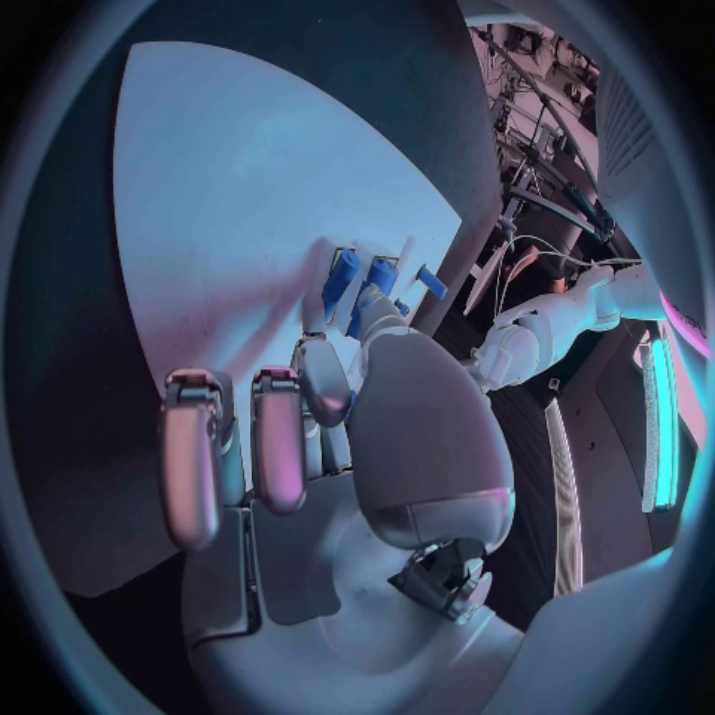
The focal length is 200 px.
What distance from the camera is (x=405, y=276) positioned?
9.37 inches

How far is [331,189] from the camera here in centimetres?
10.7

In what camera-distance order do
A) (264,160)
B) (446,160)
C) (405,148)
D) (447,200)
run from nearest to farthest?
1. (264,160)
2. (405,148)
3. (446,160)
4. (447,200)

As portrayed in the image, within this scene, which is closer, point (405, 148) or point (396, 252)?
point (405, 148)

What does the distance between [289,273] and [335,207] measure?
0.046 m

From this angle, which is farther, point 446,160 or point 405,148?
point 446,160

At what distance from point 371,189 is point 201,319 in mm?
133

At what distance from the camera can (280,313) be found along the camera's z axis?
137 millimetres

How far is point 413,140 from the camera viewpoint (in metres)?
0.123

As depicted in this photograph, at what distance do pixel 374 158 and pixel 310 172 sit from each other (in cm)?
5.2

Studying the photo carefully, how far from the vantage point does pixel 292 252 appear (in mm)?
115

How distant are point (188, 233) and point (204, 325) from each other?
4.5cm

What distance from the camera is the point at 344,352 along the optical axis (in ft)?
0.810

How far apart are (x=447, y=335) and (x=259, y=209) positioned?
219.9 cm

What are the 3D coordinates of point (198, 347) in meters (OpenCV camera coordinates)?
(-0.092, -0.004, 0.100)

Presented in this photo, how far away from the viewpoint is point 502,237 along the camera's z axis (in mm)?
1140

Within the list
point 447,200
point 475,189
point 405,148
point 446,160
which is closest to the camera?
point 405,148

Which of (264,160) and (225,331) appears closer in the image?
(264,160)

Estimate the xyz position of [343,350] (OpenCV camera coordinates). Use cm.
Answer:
(-1.1, -0.6, 24.2)

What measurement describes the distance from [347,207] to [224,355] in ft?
0.383

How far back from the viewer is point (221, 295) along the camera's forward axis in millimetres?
95

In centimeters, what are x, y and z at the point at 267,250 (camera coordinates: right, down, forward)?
(-4.8, -4.8, 10.2)

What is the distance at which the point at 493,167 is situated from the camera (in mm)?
262
